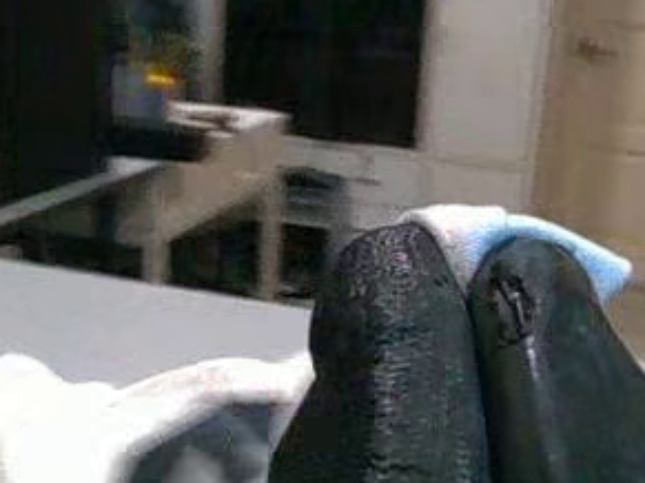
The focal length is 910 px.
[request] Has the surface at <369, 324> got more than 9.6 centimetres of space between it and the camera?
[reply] No
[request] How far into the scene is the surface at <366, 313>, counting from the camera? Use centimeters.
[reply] About 7.4 centimetres
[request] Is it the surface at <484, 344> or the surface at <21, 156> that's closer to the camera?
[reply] The surface at <484, 344>
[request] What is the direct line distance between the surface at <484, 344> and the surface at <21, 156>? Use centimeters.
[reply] About 103.8 centimetres
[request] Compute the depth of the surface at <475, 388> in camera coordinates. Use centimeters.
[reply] About 7.0 centimetres
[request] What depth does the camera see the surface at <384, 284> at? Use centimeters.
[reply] About 7.9 centimetres
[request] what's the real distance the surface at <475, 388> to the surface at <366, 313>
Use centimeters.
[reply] About 1.1 centimetres
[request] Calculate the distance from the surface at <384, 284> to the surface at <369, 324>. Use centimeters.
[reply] About 0.7 centimetres
